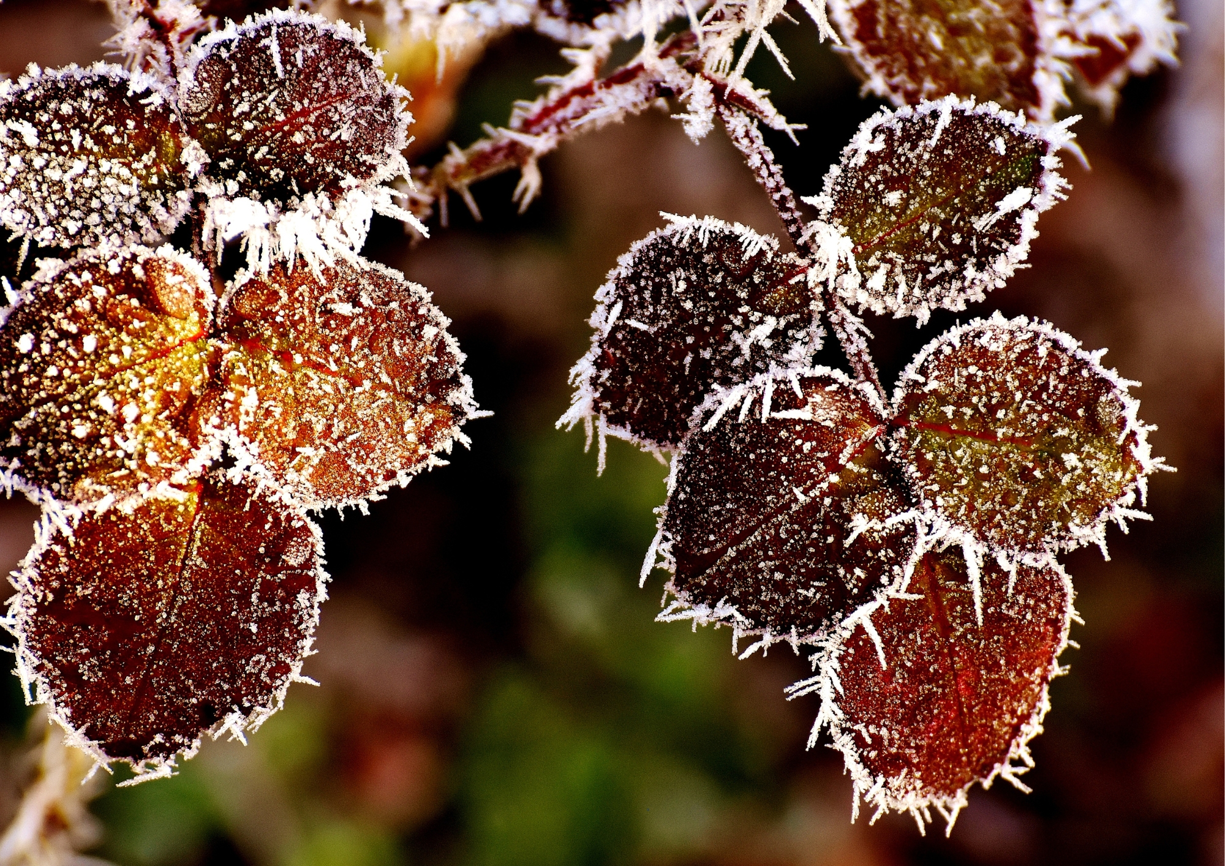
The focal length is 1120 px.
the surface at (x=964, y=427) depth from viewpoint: 7.2 cm
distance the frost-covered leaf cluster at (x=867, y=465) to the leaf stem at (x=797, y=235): 1.6 cm
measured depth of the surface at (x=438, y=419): 7.3 cm
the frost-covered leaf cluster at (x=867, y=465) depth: 7.3 cm
